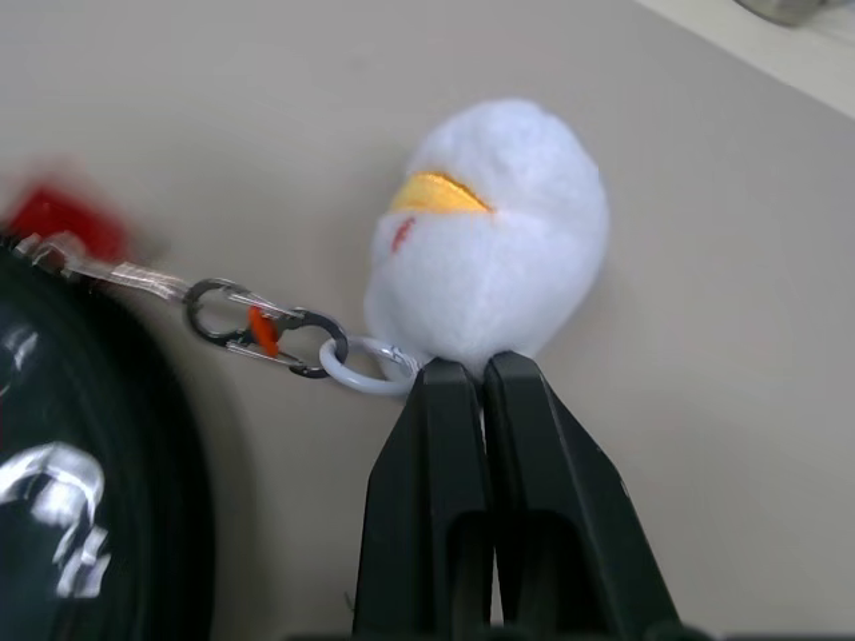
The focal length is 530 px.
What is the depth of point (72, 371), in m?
0.106
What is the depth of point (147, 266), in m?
0.129
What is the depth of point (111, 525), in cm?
9.7
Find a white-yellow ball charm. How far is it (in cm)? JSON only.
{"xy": [489, 239], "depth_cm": 9.6}
